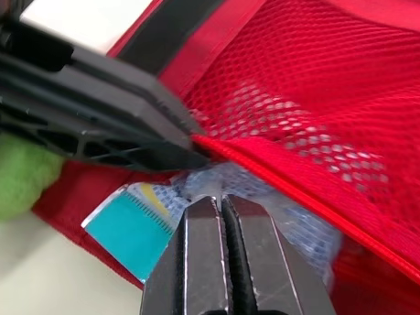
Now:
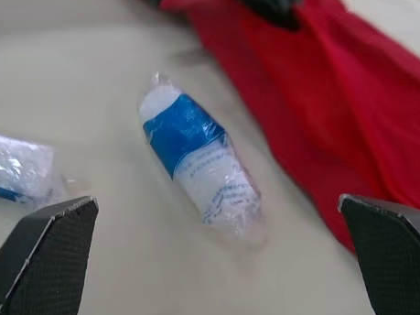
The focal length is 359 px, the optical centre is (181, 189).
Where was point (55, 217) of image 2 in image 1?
on the gripper
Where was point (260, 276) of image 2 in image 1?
out of view
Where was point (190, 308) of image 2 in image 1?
out of view
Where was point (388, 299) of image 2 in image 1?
on the gripper
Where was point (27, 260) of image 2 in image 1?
on the gripper
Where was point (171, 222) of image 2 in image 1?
out of view
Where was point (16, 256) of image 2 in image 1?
on the gripper
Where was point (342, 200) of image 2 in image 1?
on the gripper
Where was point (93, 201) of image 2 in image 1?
on the gripper
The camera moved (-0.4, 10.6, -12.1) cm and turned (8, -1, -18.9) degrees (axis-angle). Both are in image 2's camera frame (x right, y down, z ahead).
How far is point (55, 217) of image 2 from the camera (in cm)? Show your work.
Same point in image 1: it moves with the camera, so can't triangulate
Depth ≈ 7.6 cm
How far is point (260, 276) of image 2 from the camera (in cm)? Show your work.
Same point in image 1: out of view, so can't triangulate
Depth ≈ 17.2 cm
